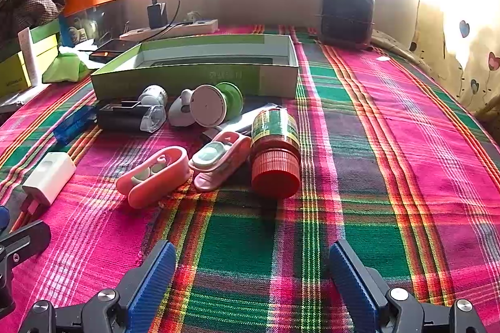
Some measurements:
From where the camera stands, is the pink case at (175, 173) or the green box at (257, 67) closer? The pink case.
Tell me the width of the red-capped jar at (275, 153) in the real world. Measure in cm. 2.9 centimetres.
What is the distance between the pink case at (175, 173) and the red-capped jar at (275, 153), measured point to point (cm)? 6.1 centimetres.
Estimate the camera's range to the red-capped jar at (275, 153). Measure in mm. 137 millimetres.
